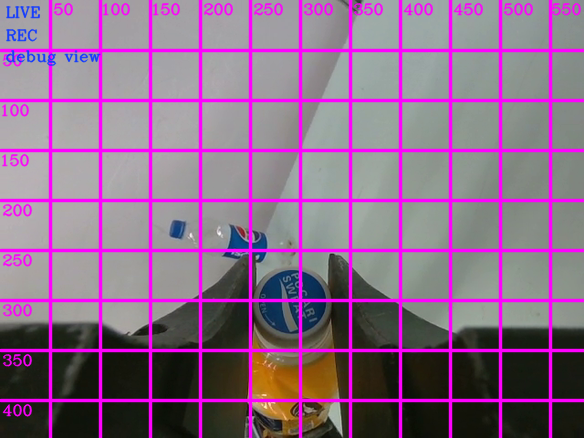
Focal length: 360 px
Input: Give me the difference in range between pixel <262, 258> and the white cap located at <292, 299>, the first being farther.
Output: 0.529 m
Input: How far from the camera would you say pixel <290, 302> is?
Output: 0.131 m
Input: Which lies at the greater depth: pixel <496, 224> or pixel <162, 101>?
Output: pixel <162, 101>
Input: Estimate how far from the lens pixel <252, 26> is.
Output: 0.719 m
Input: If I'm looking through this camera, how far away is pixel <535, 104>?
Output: 0.394 m
